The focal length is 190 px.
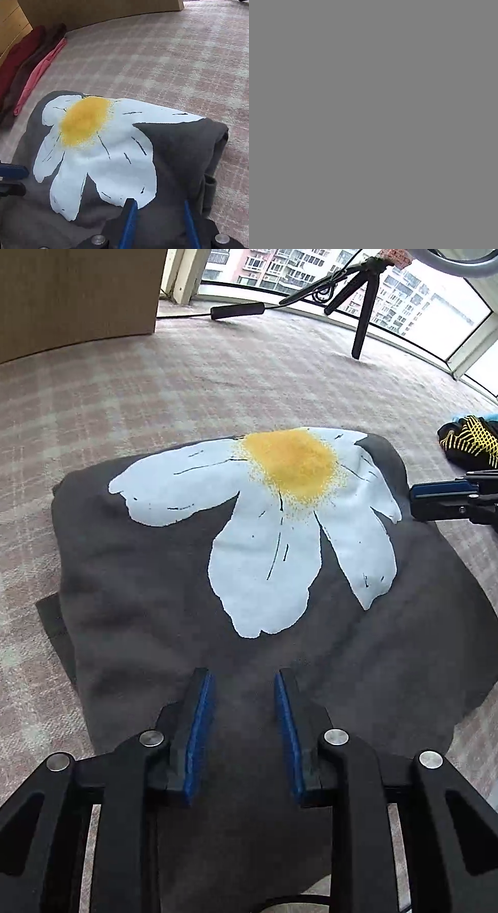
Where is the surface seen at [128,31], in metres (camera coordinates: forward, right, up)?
(0.323, 0.002, 0.174)

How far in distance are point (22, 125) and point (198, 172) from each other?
369 mm

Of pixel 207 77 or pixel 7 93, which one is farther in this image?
pixel 7 93

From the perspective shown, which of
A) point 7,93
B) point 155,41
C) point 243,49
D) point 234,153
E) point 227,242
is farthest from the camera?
point 7,93

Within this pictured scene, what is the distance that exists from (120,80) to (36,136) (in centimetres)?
13.0

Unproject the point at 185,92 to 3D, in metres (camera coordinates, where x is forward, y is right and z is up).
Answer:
(0.182, 0.061, 0.034)

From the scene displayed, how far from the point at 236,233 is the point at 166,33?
0.892ft

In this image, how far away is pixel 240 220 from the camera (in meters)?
0.098

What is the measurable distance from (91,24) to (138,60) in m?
0.285

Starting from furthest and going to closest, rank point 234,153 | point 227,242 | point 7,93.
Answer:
point 7,93 > point 234,153 > point 227,242

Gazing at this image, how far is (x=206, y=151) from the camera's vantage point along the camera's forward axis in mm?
103

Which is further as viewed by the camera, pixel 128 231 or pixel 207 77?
pixel 207 77

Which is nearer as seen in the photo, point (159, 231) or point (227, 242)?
point (227, 242)

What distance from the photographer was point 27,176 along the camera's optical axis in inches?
8.11

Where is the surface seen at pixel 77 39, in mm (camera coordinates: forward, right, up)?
(439, -126, 217)

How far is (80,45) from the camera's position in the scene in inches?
15.92

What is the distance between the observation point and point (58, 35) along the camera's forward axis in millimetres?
434

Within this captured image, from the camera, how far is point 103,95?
253mm

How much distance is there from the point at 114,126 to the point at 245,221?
118mm

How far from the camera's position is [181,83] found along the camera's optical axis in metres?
0.192

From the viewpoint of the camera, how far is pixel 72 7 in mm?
410

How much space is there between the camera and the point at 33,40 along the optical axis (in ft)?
1.424
